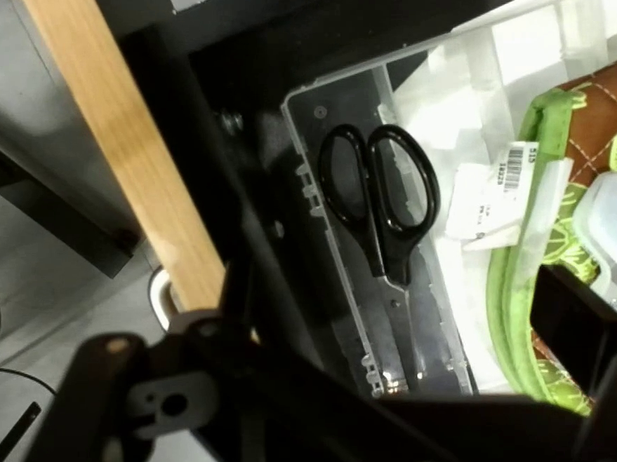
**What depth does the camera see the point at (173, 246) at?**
About 16.8 cm

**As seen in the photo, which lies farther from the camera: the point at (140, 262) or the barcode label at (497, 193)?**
The point at (140, 262)

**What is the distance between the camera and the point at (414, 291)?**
About 24.9 cm

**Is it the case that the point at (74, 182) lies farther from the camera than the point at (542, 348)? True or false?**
True

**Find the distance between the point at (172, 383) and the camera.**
About 11.0 cm

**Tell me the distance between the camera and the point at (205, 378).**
About 10.8 cm

